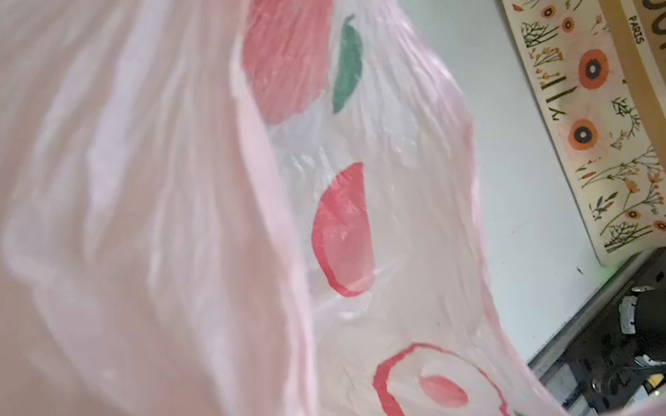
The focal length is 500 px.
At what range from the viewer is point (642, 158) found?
44.9 cm

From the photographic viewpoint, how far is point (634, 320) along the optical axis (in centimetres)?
46.2

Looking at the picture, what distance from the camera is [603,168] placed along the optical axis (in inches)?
18.98

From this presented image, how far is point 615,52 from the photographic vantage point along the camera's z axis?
0.438 m

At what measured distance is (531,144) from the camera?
1.586ft

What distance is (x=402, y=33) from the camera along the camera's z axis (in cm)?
13.0

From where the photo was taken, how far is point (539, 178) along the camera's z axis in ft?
1.575

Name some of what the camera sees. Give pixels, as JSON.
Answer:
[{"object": "pink bag", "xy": [65, 172]}]
